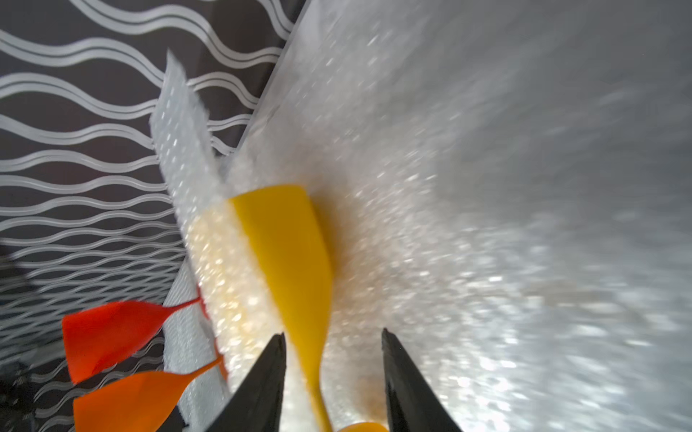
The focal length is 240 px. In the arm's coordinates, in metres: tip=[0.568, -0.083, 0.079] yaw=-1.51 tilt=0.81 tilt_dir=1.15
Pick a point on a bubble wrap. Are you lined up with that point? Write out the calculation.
Bubble wrap: pixel (479, 132)
Spot straight below the gripper: (413, 296)
Gap right in the image ≈ 0.029 m
Gap up in the image ≈ 0.082 m
Image right, in the arm's axes = (cos(yaw), sin(yaw)) = (cos(-1.51), sin(-1.51)) = (0.061, -0.998)
Image up, in the arm's axes = (-sin(yaw), cos(yaw)) = (0.998, 0.061)
Move = gap right × image right + gap up × image up = 0.029 × (0.061, -0.998) + 0.082 × (0.998, 0.061) = (0.084, -0.024) m
Goal = tip + move = (0.568, -0.083) + (0.084, -0.024) = (0.652, -0.107) m
Length of the move = √(0.084² + (-0.024)²) = 0.087 m
Lined up (within 0.02 m)? 0.087 ≥ 0.02, so no
